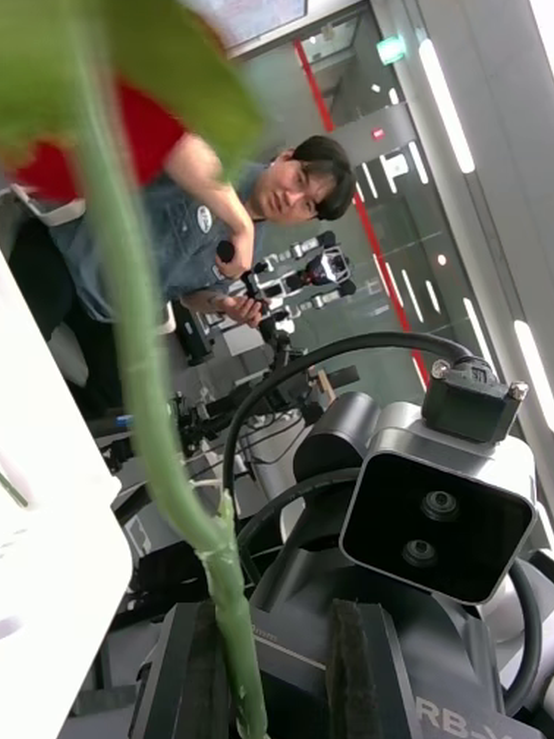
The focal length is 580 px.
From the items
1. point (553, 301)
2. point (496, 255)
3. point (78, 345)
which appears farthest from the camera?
point (496, 255)

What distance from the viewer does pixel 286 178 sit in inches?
58.28

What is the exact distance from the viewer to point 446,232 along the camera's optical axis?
5.742m

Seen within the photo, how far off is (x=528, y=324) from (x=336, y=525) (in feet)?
17.578

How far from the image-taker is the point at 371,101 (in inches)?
217.17

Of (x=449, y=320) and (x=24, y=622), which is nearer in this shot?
(x=24, y=622)

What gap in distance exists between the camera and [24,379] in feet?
2.183

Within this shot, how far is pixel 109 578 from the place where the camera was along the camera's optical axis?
0.841 metres

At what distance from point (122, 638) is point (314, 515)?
2.302 meters

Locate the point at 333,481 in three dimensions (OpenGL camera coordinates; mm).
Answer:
(25, -49, -254)

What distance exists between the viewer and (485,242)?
17.576 feet

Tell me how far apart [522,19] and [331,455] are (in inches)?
147.89

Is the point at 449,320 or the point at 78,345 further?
the point at 449,320

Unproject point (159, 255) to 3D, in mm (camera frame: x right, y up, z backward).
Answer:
(-301, 292, -1459)

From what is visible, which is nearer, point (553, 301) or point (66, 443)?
point (66, 443)

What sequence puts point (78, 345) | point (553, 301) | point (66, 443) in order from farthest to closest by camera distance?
point (553, 301)
point (78, 345)
point (66, 443)

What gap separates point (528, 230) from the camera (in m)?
4.272

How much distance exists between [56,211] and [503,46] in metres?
3.258

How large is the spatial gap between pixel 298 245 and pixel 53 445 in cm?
393.4

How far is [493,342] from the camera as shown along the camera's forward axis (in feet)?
19.455

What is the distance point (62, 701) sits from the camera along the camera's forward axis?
65.6 cm

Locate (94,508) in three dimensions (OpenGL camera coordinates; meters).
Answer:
(-0.199, -0.151, -0.639)

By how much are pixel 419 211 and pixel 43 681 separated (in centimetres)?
568.1
